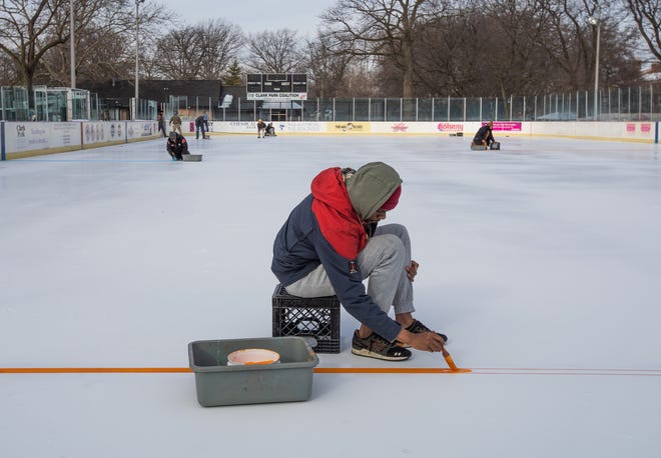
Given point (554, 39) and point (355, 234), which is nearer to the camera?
point (355, 234)

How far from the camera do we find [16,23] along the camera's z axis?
146ft

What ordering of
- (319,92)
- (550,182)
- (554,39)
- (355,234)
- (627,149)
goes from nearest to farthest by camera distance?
(355,234) < (550,182) < (627,149) < (554,39) < (319,92)

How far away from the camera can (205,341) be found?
3467 millimetres

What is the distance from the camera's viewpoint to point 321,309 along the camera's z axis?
154 inches

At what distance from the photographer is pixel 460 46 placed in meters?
63.6

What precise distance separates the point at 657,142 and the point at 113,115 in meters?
22.8

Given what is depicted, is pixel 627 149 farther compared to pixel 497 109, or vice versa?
pixel 497 109

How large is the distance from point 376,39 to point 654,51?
1797 centimetres

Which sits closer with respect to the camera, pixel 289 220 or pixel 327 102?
pixel 289 220

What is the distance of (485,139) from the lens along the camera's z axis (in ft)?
90.3

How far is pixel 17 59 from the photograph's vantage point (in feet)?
149

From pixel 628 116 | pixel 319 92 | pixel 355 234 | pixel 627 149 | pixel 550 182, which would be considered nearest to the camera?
pixel 355 234

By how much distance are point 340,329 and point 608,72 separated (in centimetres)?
6093

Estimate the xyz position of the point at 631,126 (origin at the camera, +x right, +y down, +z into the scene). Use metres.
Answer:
(12.84, -4.38, 34.44)

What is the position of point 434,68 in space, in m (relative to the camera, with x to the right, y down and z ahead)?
(8.22, -12.75, 64.06)

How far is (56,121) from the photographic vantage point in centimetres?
2491

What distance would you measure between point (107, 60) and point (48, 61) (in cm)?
768

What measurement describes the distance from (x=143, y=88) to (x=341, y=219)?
71.6 m

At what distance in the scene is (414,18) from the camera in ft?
181

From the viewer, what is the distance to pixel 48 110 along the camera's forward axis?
953 inches

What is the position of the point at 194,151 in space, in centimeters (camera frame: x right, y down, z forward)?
(-461, -264, 2742)

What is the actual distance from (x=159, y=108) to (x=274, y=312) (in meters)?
51.1
